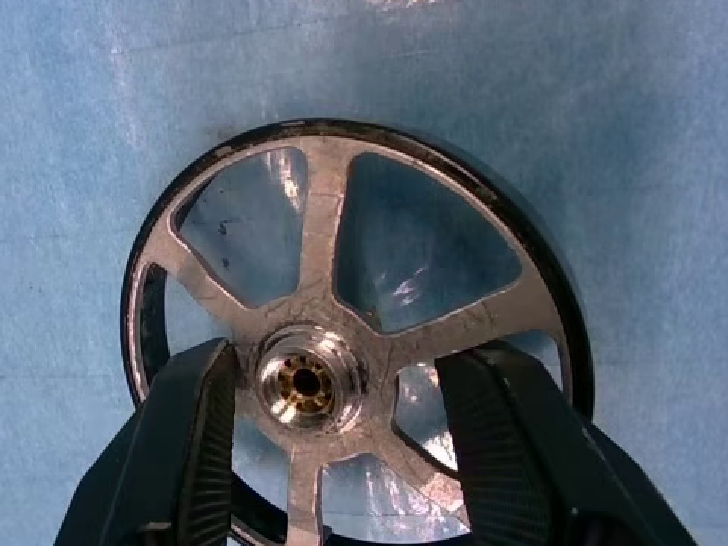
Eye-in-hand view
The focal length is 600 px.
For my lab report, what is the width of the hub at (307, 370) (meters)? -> 0.018 metres
